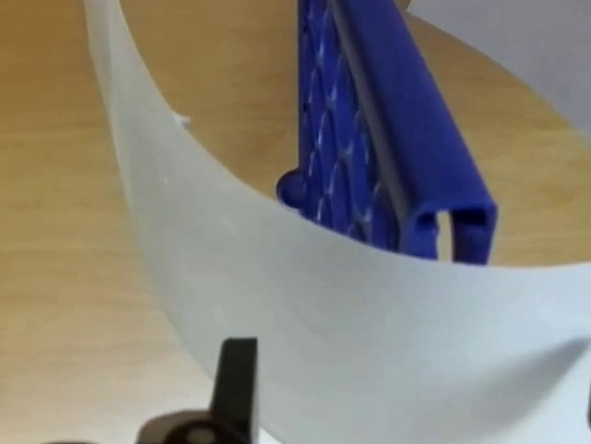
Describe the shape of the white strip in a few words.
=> thin, curved band
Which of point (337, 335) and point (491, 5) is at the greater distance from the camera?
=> point (491, 5)
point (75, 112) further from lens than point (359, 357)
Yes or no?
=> yes
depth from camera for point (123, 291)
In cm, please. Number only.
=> 46.8
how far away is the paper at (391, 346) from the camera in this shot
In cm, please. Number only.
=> 16.1
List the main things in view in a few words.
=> blue plastic object, white paper-like strip, wooden surface, dark gripper parts
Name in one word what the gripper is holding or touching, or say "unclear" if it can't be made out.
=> unclear
